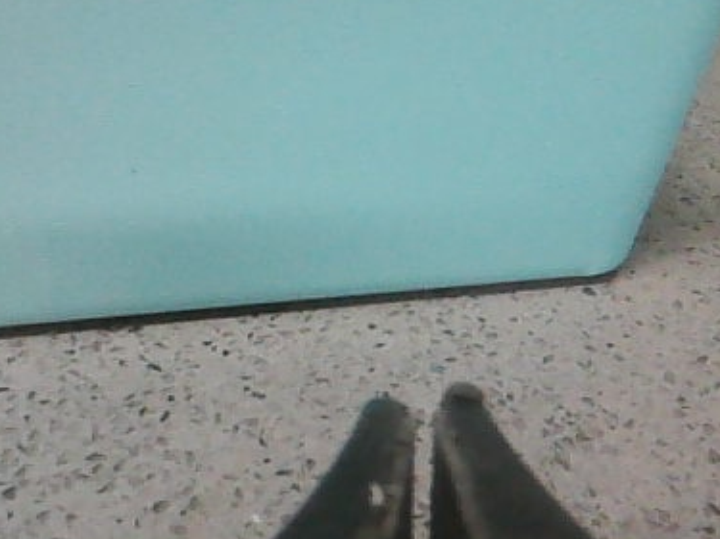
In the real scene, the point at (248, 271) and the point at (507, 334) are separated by 2in, point to point.
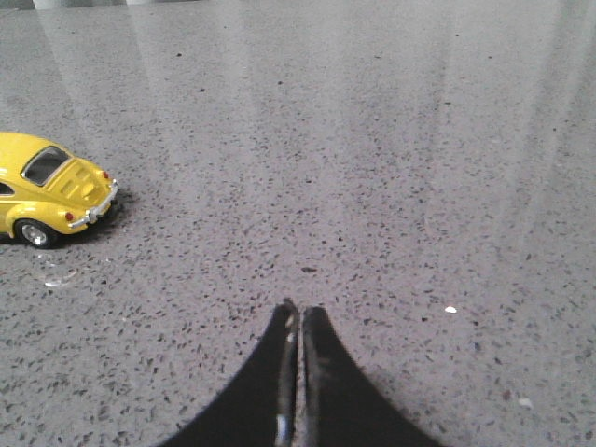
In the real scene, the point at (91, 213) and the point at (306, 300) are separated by 4in, point to point.
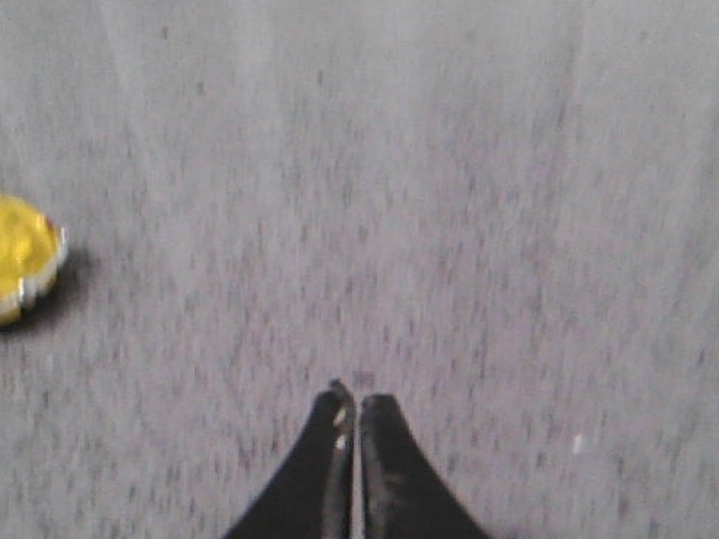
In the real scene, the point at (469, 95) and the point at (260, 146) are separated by 4in, point to point.
